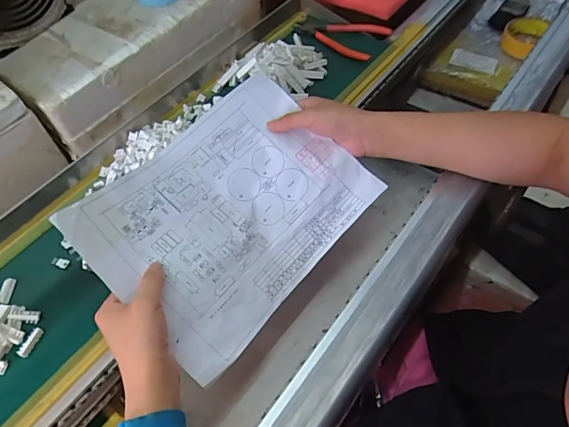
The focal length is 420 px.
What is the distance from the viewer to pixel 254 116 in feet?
1.58

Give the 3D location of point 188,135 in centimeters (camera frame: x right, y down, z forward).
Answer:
(-10.7, -8.7, 46.4)

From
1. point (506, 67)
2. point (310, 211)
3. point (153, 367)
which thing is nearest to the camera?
point (153, 367)

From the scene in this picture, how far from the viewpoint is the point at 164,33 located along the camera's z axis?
0.60m

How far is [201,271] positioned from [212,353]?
0.263ft

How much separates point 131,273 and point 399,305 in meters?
0.26

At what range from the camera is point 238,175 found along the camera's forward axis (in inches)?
18.42

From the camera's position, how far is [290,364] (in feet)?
1.60

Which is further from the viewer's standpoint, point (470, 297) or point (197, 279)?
point (470, 297)

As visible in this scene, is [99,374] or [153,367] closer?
[153,367]

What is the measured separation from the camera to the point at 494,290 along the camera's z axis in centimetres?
66.8

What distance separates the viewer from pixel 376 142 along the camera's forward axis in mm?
461

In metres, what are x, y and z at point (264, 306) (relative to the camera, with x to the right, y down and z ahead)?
(-0.021, 0.097, 0.435)

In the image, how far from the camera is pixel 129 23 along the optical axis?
0.61 m

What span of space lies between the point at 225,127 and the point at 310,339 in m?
0.27

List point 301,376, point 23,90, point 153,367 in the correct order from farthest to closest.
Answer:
point 23,90 > point 301,376 > point 153,367

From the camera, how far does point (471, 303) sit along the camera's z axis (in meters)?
0.73

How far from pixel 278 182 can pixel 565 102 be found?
2.318ft

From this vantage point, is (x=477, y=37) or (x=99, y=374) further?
(x=477, y=37)

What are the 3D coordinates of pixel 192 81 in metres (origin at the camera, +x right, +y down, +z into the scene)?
(-0.131, -0.189, 0.596)

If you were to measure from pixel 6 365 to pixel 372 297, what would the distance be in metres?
0.35

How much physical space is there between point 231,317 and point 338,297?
0.16 metres

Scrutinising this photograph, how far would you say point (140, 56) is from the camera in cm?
59.2
